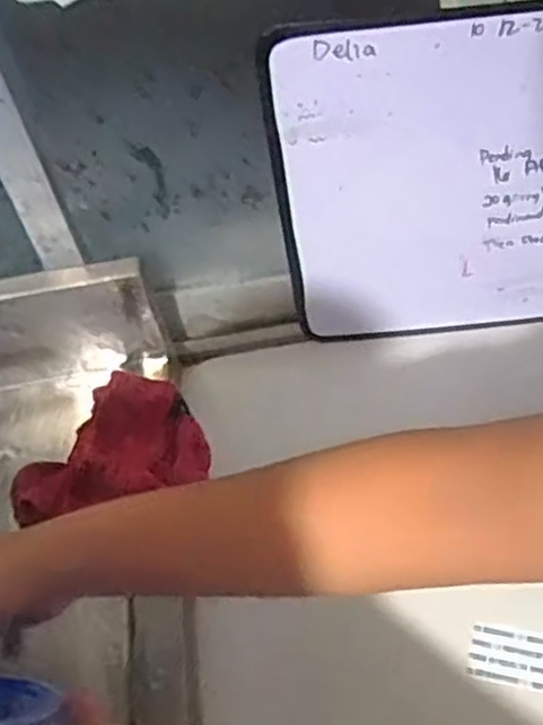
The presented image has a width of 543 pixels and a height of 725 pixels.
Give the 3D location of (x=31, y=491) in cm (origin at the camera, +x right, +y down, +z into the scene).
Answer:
(-17.0, 9.2, 62.4)

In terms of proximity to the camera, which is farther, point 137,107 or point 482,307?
point 482,307

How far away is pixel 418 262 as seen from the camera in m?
0.682

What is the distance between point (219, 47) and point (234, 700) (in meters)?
0.428

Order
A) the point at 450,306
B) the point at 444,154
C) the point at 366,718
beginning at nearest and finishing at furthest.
the point at 366,718 → the point at 444,154 → the point at 450,306

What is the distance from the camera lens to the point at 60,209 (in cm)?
64.2

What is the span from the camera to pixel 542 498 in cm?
38.7

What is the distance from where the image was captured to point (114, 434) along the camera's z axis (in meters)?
0.625

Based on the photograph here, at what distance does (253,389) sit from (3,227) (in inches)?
9.73

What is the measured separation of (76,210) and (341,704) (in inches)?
15.91

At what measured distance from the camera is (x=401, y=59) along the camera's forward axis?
55.2 cm

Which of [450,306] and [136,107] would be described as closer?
[136,107]

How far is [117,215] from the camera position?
0.655m

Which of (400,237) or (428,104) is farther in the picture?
(400,237)

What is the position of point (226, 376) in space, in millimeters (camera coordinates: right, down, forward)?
(-39, 12, 762)

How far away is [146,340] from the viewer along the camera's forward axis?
0.695m

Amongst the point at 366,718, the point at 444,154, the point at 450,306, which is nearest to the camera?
the point at 366,718

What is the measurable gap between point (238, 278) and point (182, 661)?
31.2 centimetres

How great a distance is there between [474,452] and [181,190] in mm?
344

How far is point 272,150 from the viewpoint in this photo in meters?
0.616

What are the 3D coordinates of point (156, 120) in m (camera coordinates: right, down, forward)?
(-0.080, -0.173, 0.594)

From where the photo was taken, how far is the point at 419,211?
0.647 m

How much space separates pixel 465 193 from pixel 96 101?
0.281 m
